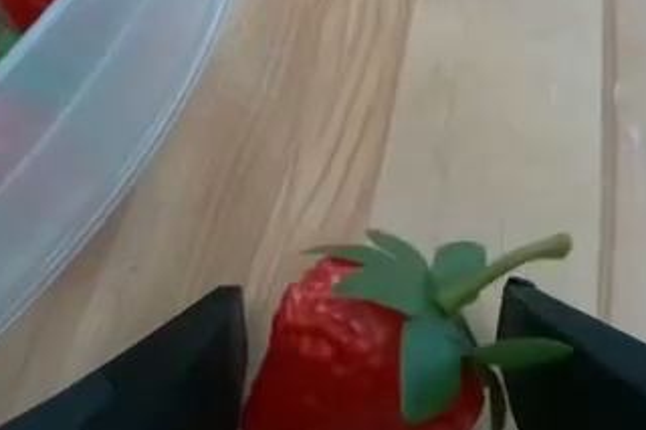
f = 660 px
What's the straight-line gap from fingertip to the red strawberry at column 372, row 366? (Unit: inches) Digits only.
0.8

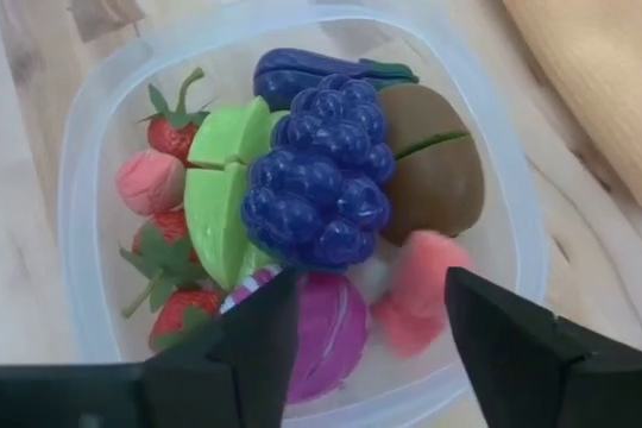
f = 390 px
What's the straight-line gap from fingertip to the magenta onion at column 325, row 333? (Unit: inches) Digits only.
1.1

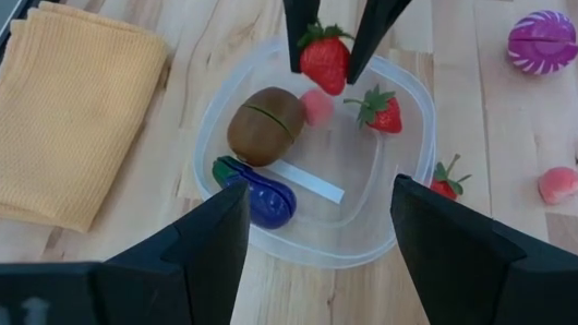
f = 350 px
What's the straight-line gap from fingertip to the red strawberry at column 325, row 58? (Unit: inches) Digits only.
4.8

